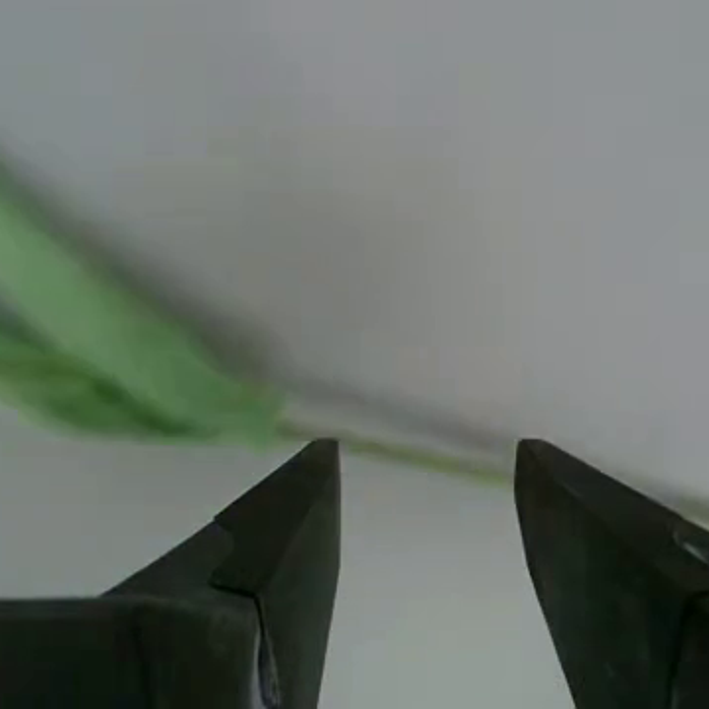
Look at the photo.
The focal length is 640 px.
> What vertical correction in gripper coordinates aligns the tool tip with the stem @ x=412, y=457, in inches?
0.8 inches down
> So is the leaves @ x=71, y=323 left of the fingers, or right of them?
left
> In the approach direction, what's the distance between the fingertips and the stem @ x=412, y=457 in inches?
1.7 inches
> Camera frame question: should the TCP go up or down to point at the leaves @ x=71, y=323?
up
